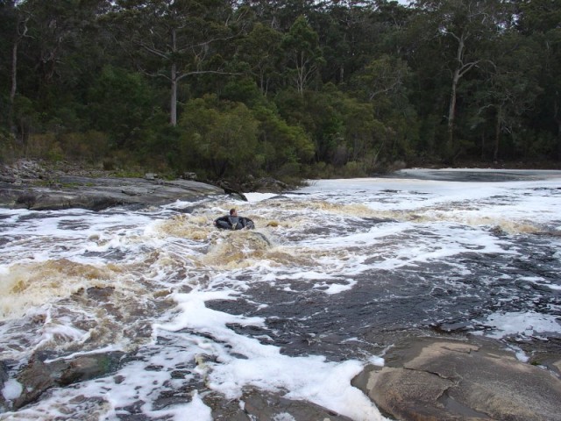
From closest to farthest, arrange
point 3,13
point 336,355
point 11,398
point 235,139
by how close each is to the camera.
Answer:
point 11,398, point 336,355, point 235,139, point 3,13

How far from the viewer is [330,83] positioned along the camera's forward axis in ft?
123

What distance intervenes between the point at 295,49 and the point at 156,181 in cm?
2038

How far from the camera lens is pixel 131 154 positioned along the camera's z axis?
74.2ft

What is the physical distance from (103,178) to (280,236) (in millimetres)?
9179

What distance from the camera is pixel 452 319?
19.6ft

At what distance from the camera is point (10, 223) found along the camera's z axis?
10977mm

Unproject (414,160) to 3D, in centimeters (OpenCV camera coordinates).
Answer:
(1060, -393, 3803)

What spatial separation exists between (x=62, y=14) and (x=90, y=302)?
2535cm

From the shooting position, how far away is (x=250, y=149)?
67.7 ft

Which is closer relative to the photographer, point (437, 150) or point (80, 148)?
point (80, 148)

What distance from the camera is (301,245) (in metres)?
9.81

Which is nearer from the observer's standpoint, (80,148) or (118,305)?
(118,305)

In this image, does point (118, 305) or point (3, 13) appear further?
point (3, 13)

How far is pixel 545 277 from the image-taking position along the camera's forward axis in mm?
7805

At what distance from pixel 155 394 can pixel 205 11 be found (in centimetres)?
2461

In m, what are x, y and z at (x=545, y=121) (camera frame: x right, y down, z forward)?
(22.24, -7.46, 40.25)

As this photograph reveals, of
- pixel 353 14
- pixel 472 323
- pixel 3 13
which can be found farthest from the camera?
pixel 353 14

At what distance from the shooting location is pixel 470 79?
139 ft

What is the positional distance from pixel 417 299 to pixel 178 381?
12.0 ft

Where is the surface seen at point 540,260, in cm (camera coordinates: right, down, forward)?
(476, 92, 879)

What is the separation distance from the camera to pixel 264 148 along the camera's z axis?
22.5 m

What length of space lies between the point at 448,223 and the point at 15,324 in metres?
10.4
